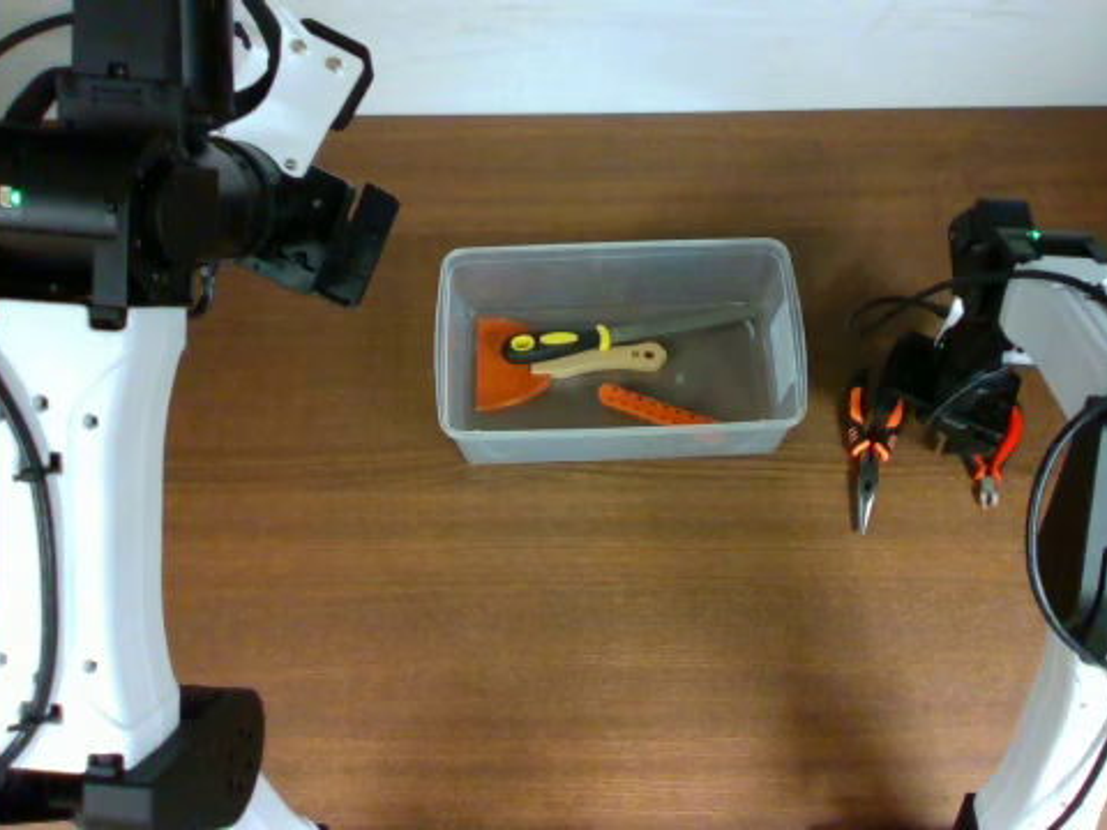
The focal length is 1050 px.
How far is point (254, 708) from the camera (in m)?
0.497
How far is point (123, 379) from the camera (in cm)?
38.4
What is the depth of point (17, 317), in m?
0.377
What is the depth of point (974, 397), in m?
0.836
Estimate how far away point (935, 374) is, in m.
0.848
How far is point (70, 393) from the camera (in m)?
0.379
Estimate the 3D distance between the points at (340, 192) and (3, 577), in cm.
25.0
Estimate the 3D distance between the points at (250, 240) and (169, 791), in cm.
25.3
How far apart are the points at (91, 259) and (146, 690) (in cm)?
16.9
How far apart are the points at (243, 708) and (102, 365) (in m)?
0.185
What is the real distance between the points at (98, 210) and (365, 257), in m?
0.208
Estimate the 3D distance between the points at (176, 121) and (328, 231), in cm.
13.4
